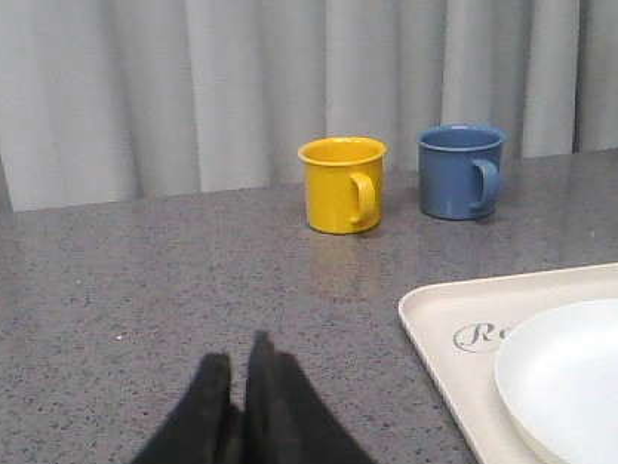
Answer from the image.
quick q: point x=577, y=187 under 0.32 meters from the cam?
no
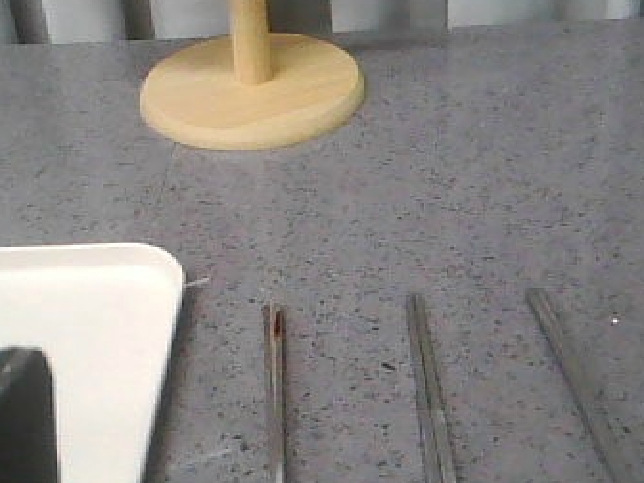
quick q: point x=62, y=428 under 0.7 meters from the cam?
yes
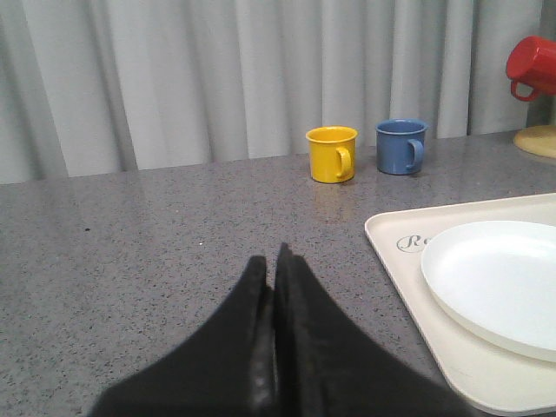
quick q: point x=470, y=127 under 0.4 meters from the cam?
no
